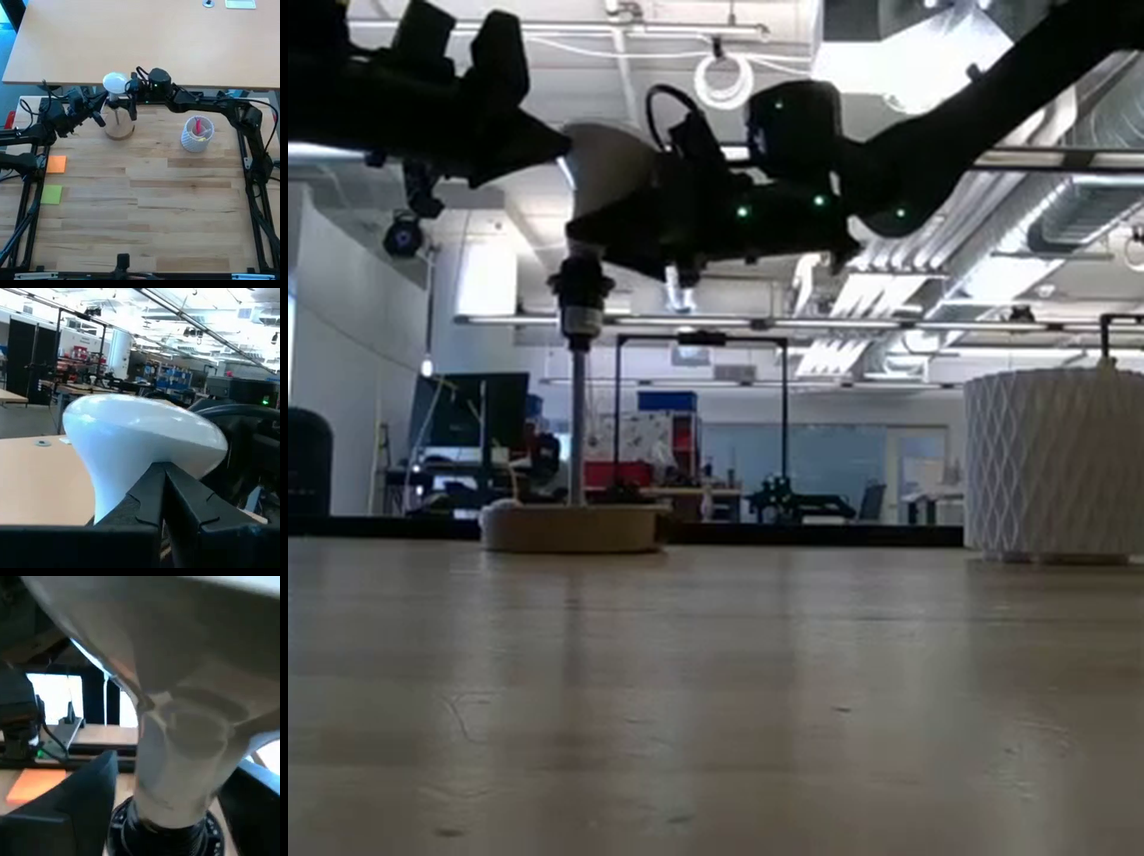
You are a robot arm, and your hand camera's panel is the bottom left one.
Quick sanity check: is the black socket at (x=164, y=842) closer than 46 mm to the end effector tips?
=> Yep
